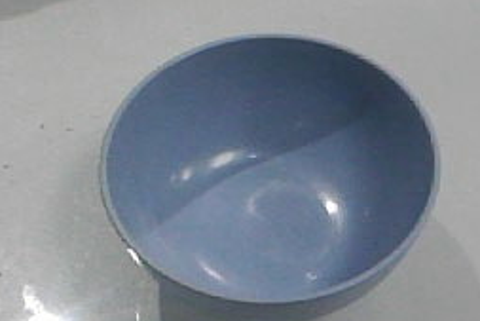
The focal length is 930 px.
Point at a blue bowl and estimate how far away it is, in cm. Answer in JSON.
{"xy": [270, 171], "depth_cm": 42.3}
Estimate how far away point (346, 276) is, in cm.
38.5
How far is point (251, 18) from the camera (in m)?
0.495
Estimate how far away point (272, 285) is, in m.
0.393
